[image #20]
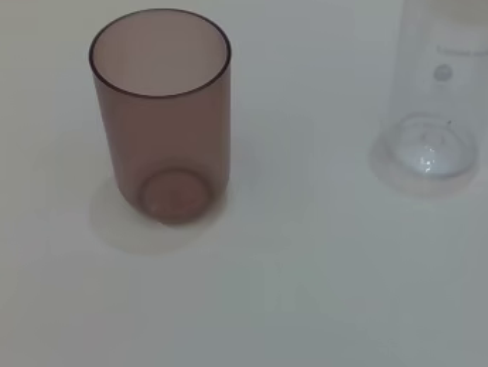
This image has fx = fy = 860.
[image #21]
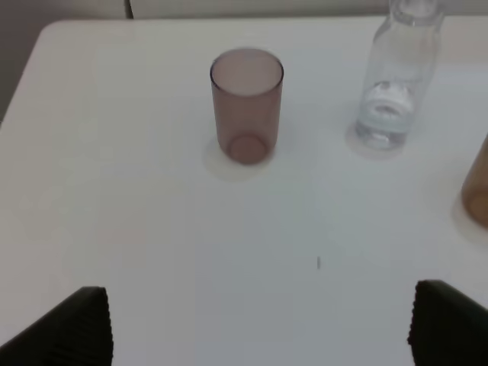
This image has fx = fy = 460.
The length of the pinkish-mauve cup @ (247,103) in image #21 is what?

11.3 cm

